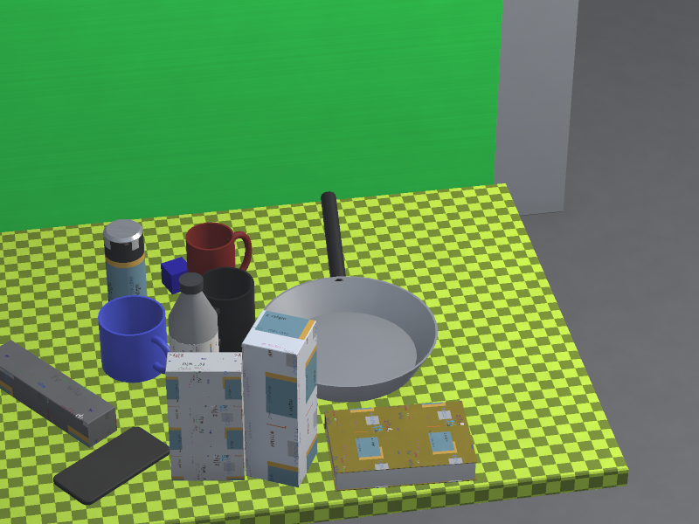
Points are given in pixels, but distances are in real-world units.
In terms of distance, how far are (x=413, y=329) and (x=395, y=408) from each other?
18.8 cm

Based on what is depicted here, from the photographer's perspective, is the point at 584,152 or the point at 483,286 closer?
the point at 483,286

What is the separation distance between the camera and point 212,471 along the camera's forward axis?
8.736ft

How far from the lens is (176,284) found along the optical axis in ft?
9.779

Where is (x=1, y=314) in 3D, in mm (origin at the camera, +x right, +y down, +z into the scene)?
(-475, 72, 2947)

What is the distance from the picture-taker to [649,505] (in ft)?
12.131

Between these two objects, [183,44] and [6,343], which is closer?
[6,343]

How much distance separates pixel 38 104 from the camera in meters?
3.122

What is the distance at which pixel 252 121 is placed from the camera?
3204 millimetres

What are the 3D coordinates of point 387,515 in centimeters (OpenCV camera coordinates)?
(6.5, 43.1, 367.4)

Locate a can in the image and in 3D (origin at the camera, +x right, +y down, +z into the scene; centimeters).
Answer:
(125, 258), at (-29.8, -0.4, 287.7)

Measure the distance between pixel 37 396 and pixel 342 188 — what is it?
2.382 feet

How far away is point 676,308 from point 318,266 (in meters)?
1.302

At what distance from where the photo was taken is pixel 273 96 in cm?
318.5

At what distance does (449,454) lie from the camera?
2.669 meters

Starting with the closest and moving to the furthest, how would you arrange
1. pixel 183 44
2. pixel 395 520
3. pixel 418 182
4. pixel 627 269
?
1. pixel 183 44
2. pixel 418 182
3. pixel 395 520
4. pixel 627 269

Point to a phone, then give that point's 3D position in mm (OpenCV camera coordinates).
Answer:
[111,465], at (-295, 253, 2682)

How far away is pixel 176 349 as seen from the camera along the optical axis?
271.8 centimetres

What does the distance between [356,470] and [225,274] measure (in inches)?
15.08
